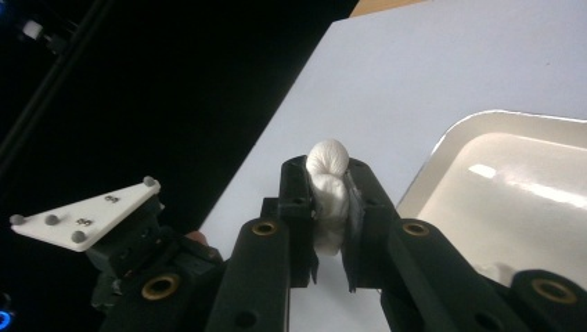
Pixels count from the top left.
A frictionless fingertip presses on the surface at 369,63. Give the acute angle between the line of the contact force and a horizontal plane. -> About 90°.
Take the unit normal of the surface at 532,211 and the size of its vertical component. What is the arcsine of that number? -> About 90°.
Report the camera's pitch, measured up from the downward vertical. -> About 57°.
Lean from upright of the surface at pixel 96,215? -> About 50°.
